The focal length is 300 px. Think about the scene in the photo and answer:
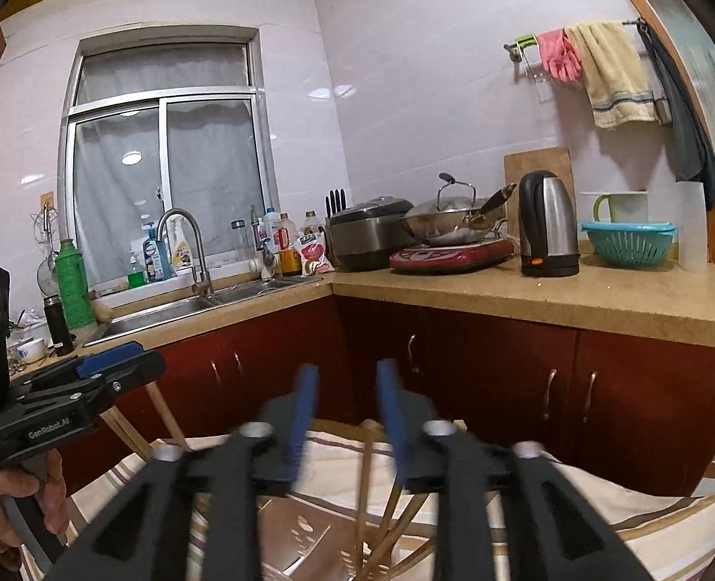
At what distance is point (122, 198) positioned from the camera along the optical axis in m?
1.106

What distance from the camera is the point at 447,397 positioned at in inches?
25.70

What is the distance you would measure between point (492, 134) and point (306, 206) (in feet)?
3.212

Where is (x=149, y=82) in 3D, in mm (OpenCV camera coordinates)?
(-1169, -1206, 1079)

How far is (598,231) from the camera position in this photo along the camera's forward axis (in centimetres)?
53.2

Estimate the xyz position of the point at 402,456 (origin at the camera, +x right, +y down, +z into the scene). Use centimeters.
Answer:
(1.2, 4.3, 6.9)

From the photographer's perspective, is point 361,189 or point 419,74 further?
point 361,189

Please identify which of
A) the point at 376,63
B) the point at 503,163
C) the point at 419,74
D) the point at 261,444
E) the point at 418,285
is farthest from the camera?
the point at 376,63

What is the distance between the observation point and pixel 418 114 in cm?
115.9

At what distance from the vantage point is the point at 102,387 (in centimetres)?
11.5

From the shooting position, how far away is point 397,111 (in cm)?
124.5

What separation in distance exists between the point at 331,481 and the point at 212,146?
5.387 ft

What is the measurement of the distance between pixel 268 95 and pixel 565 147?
1.433 meters

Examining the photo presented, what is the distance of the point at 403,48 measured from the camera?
1072 mm

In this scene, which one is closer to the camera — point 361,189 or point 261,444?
point 261,444

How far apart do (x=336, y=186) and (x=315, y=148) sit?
25.2cm

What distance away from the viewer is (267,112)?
1333 mm
